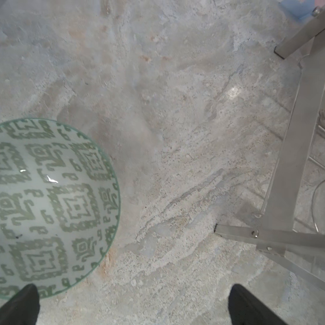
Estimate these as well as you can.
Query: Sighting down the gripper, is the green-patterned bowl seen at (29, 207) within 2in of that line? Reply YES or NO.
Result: NO
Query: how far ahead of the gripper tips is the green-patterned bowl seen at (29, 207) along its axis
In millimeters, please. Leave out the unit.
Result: 98
